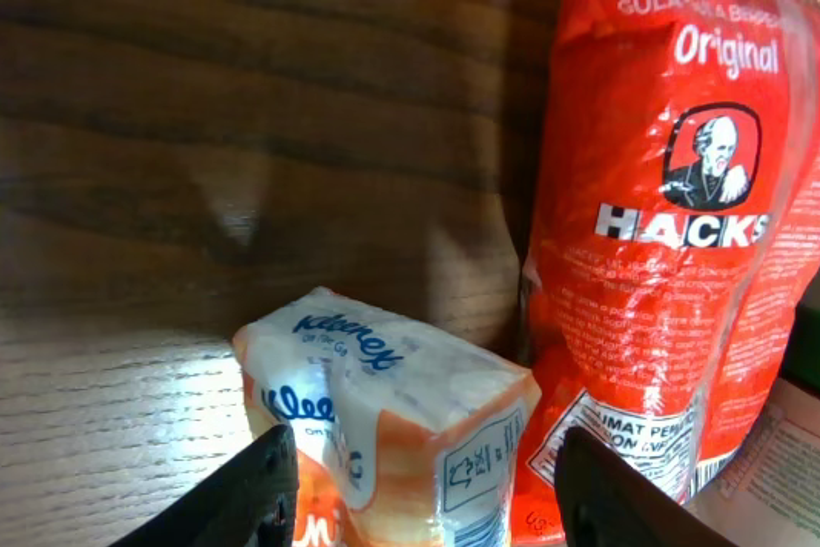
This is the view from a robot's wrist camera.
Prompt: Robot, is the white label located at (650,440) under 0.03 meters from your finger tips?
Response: No

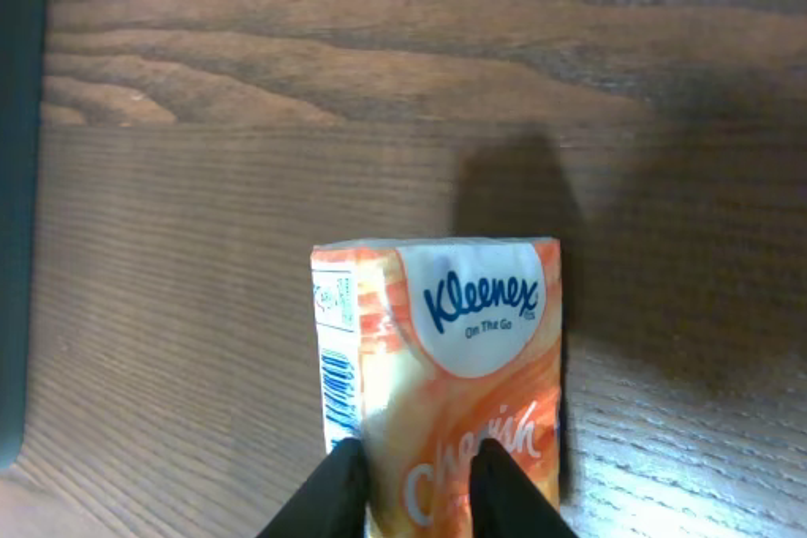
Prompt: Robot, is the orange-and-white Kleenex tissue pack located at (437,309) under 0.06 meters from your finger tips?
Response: Yes

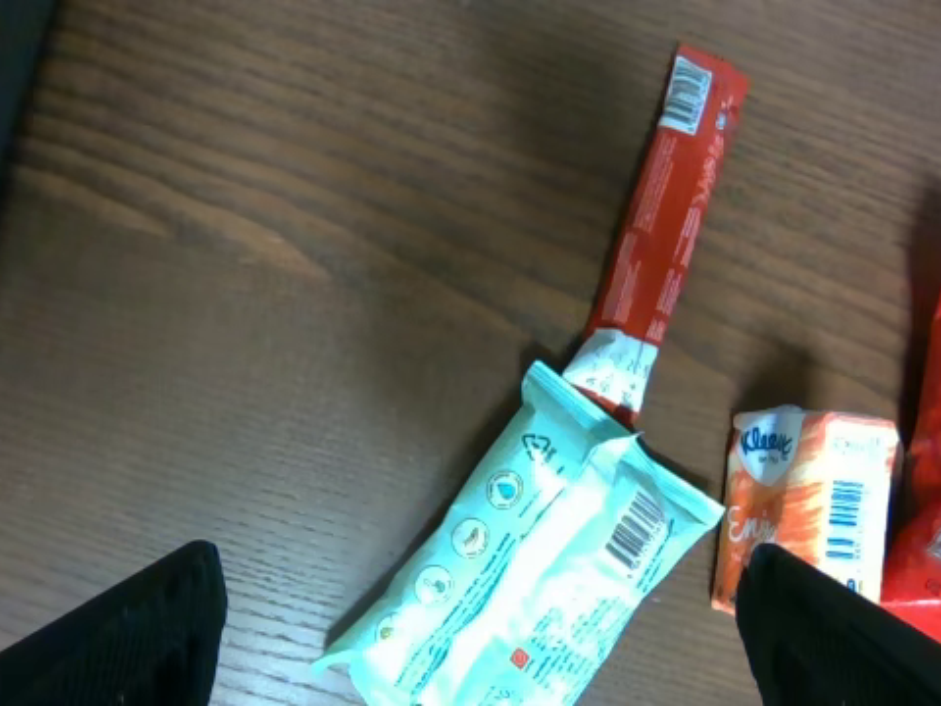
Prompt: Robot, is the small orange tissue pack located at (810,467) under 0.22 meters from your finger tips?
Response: Yes

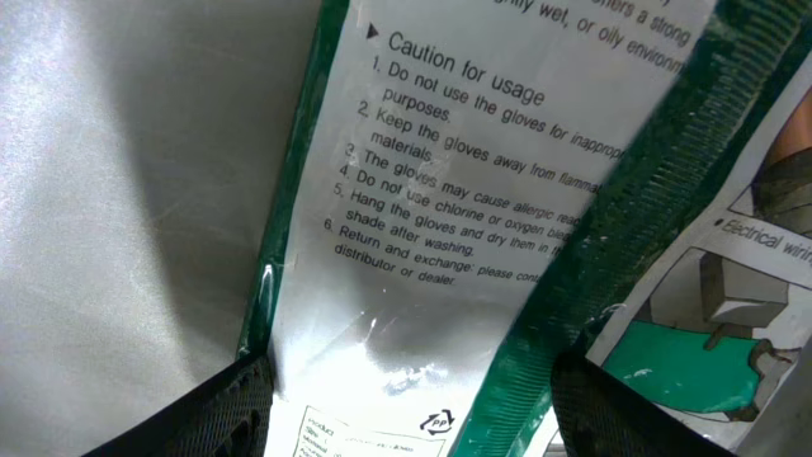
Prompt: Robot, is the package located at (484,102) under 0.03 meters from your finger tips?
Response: No

